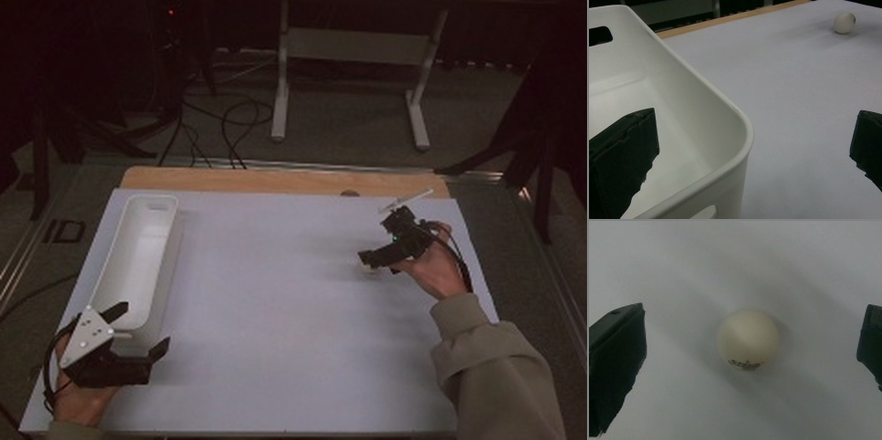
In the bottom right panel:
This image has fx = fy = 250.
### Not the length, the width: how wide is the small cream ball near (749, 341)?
The small cream ball near (749, 341) is roughly 1.5 inches across.

